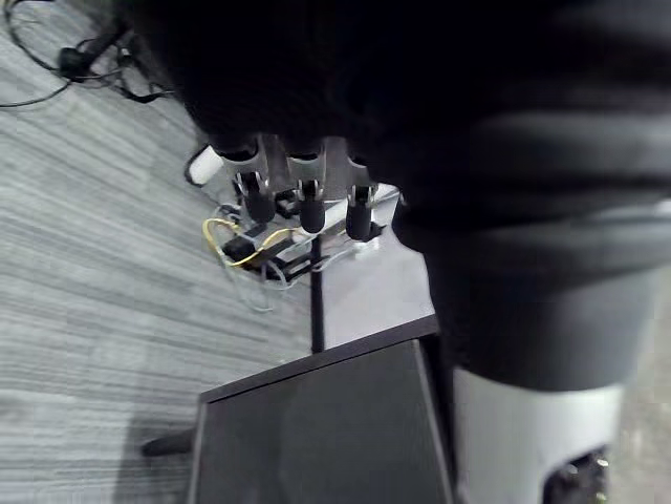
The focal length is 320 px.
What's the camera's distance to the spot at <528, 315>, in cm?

8.5 cm

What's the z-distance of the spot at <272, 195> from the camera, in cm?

16.6 cm

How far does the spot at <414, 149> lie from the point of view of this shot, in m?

0.067 m

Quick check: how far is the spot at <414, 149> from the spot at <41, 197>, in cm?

79.5 cm

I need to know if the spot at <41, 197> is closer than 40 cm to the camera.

nope

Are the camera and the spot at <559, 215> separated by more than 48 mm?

yep

